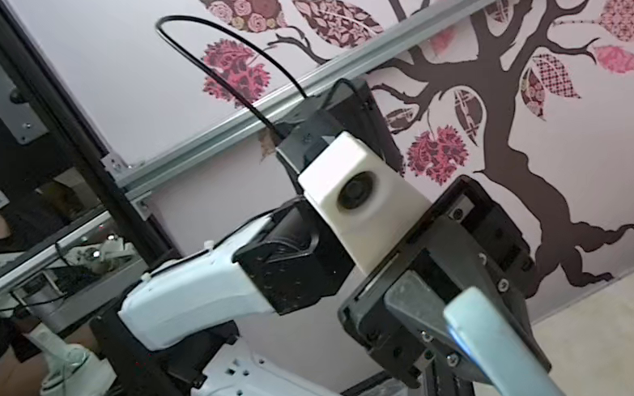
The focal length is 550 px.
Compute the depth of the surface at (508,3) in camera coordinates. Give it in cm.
67 cm
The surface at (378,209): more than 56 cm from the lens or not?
no
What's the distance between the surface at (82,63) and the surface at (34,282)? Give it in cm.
34 cm
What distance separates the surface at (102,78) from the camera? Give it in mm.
775 mm
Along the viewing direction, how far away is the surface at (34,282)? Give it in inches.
38 in
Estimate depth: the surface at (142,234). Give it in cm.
82 cm
